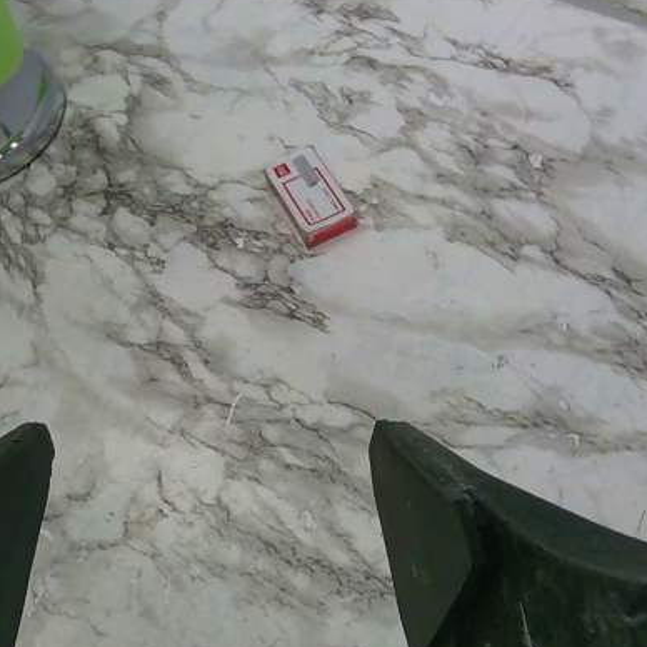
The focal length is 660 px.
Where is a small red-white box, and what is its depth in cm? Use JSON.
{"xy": [312, 199], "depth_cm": 43.5}
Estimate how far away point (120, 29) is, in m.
0.567
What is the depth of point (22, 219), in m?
0.493
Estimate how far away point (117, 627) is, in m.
0.355
